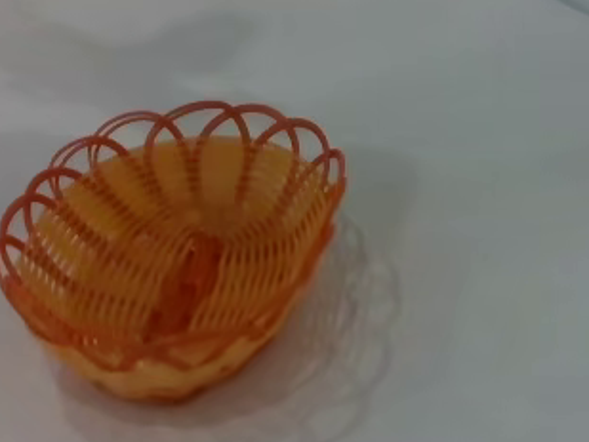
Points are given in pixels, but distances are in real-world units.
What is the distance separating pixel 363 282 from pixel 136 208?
10.2cm

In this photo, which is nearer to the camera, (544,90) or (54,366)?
(54,366)

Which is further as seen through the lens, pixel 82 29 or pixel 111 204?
pixel 82 29

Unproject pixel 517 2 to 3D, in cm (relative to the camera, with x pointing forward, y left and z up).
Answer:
(76.8, -14.8, 14.5)

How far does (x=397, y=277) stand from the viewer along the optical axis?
477 millimetres

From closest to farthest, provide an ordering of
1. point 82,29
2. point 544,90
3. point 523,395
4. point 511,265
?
point 523,395
point 511,265
point 544,90
point 82,29

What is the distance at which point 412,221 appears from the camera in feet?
1.69

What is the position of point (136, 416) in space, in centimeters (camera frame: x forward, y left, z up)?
(40.4, 5.5, -6.8)

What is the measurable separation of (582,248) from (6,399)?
24.4 cm

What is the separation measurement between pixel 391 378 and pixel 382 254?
0.282ft

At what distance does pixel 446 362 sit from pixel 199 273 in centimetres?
10.8

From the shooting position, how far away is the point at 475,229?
1.671 feet

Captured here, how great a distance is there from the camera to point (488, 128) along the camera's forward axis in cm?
60.0

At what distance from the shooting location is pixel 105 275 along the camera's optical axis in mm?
466

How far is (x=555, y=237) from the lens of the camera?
50.1 cm

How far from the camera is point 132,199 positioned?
19.41 inches

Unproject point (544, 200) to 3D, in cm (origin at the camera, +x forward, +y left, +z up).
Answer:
(53.0, -11.5, 0.9)

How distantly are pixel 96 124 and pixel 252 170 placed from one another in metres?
0.15

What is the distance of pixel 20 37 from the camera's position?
736 millimetres

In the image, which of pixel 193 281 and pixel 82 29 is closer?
pixel 193 281

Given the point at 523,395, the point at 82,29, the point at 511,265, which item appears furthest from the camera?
the point at 82,29

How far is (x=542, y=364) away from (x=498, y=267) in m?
0.07

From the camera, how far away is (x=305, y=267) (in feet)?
1.40
